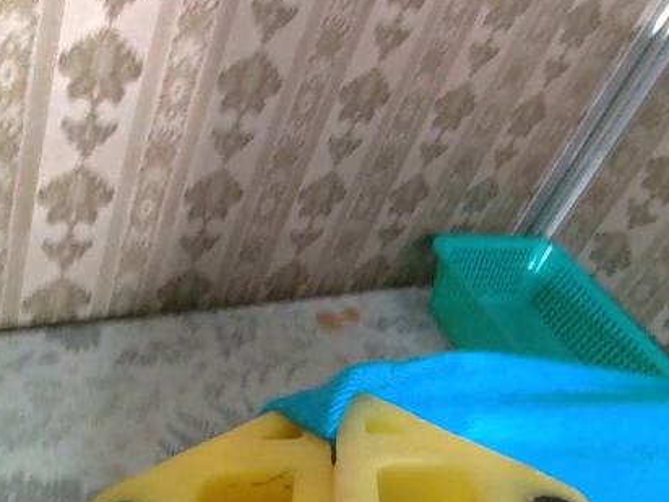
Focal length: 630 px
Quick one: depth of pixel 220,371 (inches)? 27.7
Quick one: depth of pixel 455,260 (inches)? 36.1
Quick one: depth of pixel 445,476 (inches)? 2.9
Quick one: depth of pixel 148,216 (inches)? 25.4
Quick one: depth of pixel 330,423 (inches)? 3.2
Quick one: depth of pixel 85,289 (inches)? 26.2
